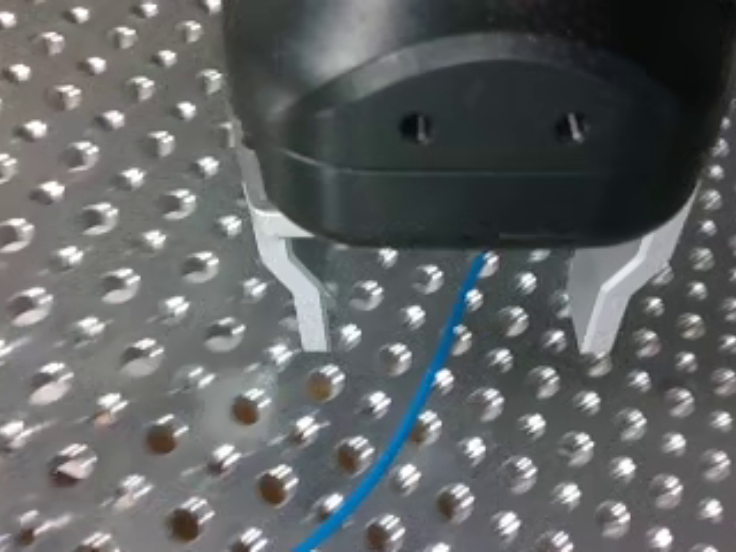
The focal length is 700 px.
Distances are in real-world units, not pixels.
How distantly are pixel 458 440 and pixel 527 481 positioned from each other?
21 mm

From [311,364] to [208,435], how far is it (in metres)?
0.031

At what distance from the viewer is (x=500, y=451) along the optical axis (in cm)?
18.3

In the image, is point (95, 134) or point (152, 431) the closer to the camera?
point (152, 431)

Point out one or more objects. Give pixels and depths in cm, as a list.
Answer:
- perforated table [83,217]: 18.5 cm

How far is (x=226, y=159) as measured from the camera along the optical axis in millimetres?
204

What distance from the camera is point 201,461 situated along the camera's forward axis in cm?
16.3

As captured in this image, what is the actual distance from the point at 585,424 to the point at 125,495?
0.121m

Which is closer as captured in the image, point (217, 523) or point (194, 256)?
point (217, 523)

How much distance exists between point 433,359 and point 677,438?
0.077m

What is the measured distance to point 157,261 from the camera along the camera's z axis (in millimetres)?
184

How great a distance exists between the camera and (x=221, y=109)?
21.2 cm

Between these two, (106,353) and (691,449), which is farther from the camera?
(691,449)

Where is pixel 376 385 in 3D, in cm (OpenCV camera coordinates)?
(0.2, 2.9, 18.3)

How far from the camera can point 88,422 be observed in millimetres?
161

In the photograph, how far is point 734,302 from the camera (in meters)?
0.229

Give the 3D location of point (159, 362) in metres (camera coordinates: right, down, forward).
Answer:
(-0.050, 0.021, 0.172)

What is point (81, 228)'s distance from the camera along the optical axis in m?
0.183
